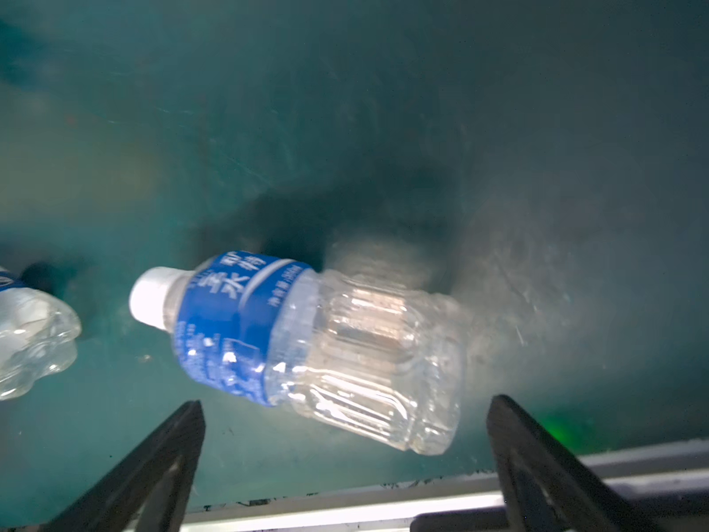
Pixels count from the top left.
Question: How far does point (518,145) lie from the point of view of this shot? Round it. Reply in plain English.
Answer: Roughly 14 cm from the viewpoint.

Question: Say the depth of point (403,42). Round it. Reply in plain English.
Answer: I'd estimate 14 cm.

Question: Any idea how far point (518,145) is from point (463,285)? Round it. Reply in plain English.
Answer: Estimated: 7 cm.

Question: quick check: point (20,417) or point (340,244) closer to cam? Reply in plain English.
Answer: Point (340,244) is in front.

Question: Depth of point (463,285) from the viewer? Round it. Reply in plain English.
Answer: Roughly 16 cm.

